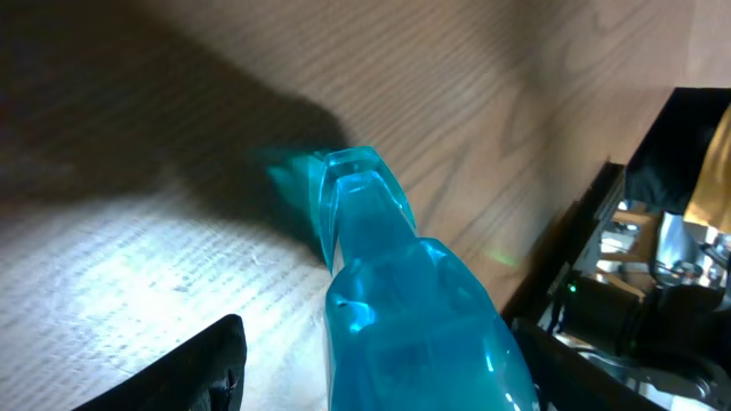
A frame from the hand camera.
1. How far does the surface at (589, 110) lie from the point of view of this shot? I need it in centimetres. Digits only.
39.2
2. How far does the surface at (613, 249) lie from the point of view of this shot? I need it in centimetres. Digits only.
199.1
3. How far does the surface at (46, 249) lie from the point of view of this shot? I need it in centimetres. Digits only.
10.9
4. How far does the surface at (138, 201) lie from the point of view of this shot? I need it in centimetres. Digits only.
12.3
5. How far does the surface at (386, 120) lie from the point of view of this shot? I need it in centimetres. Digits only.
19.2
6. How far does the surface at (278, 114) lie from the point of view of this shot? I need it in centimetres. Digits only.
15.0
